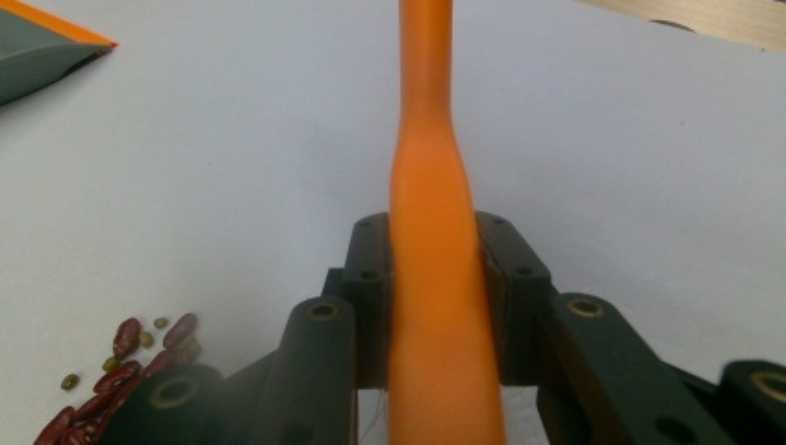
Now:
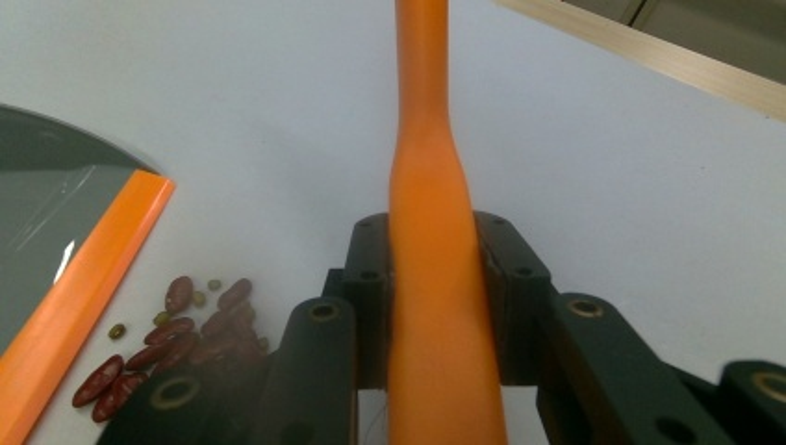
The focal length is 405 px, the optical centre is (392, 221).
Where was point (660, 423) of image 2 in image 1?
on the gripper
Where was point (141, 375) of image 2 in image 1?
[91, 423]
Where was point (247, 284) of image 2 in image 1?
[192, 319]
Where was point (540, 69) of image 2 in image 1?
[501, 37]
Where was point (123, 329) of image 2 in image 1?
[75, 378]
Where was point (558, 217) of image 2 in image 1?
[516, 205]
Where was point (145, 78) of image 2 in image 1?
[94, 114]
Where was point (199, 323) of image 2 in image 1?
[144, 365]
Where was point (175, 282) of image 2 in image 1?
[122, 325]
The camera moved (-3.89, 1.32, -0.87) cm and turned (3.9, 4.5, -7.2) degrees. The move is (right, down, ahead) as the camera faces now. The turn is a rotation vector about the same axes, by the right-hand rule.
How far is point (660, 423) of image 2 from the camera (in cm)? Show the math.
In image 1: it moves with the camera, so can't triangulate
Depth ~ 4.7 cm
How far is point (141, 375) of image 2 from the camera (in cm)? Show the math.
In image 1: (91, 423)
Lens distortion: small
Without the rotation = (91, 423) rotated by (-3.9, -4.5, 7.2) degrees = (-2, 428)
Shift in x = -2 - 141 = -143 px
Pixels from centre = -2 - 392 = -394 px
Depth = (focal length * move right - pixels from centre * move ahead) / shift = (405 * (-3.89) - (-394) * (-0.87)) / (-143) = (-1575.45 - 342.78) / (-143) = -1918.23 / (-143) = 13.4 cm
